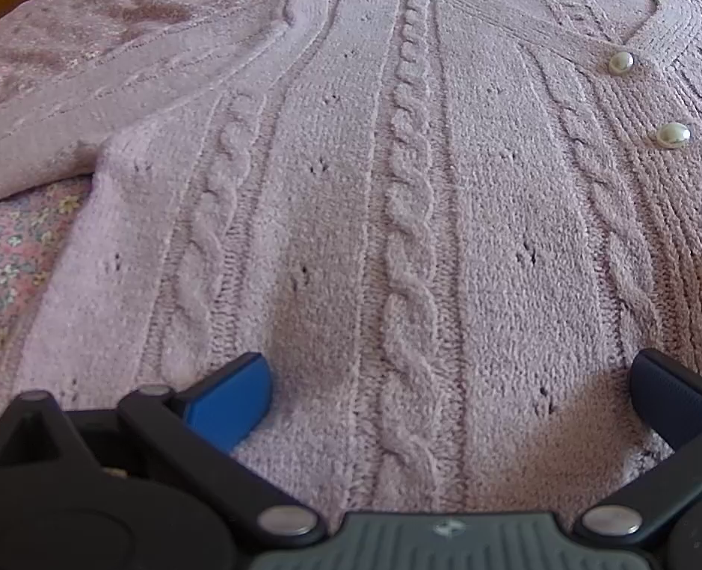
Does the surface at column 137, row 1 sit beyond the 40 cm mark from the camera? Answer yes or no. Yes
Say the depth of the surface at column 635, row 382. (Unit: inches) 4.9 in
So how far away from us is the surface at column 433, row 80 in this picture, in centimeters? 23.9 cm
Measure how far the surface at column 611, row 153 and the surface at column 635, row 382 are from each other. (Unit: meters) 0.101 m
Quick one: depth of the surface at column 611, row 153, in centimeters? 18.7 cm
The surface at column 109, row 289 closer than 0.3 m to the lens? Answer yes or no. Yes
